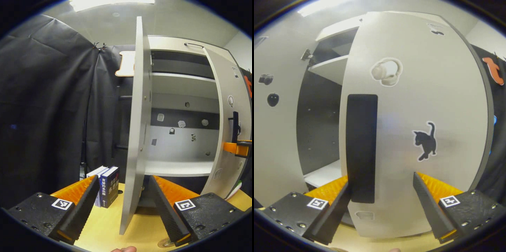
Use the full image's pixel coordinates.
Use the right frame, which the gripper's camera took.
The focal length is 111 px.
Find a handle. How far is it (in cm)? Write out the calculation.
Location: (361, 147)
Opposite edges: (346, 147), (375, 148)
Size in the image = √((375 − 346)² + (148 − 147)²) = 29 px
Physical size ≈ 3.1 cm
Distance from the camera = focal length × physical size ÷ size in the image = 111 × 3.1 ÷ 29 = 11.9 cm
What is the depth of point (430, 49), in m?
0.139
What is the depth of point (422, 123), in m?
0.148
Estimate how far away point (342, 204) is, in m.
0.080
